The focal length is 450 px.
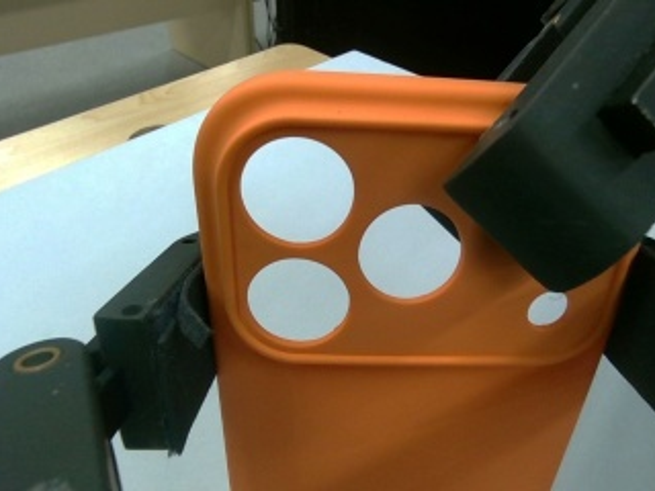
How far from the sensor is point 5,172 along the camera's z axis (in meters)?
0.362

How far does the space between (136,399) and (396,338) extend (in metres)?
0.041

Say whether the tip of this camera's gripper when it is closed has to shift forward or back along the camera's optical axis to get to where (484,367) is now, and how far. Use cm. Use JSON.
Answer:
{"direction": "back", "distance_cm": 3.6}

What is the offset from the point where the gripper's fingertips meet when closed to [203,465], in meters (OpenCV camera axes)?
(-0.070, 0.091, 0.080)

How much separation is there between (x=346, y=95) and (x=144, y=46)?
2.466 meters

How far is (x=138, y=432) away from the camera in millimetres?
71

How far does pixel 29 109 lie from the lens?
5.614 feet

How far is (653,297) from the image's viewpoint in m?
0.068

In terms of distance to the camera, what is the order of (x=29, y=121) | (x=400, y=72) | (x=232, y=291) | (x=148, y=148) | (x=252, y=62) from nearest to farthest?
(x=232, y=291)
(x=148, y=148)
(x=400, y=72)
(x=252, y=62)
(x=29, y=121)

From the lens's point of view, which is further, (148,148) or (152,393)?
(148,148)

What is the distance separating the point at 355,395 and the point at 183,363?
0.097ft

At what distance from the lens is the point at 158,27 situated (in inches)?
92.16

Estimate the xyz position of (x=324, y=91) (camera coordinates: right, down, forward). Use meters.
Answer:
(0.000, -0.021, 0.062)

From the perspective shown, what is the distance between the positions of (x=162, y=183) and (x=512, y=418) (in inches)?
11.69

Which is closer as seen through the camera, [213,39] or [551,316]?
[551,316]

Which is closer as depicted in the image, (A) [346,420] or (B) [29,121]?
(A) [346,420]

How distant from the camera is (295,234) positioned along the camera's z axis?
292 millimetres

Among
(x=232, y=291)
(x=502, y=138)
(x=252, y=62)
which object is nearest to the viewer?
(x=502, y=138)

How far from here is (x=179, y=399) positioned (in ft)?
0.239

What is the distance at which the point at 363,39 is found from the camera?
4.319ft

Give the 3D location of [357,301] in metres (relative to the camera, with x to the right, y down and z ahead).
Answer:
(0.005, 0.009, 0.071)

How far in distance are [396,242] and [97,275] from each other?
179 mm

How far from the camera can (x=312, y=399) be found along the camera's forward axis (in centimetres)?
7.9

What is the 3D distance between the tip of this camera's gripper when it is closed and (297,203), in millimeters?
210

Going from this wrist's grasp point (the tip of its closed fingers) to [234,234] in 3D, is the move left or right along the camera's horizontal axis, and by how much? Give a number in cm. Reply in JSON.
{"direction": "left", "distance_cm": 3.3}

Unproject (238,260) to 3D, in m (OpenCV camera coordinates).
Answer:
(-0.014, 0.002, 0.073)

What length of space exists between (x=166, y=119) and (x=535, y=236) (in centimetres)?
42.9
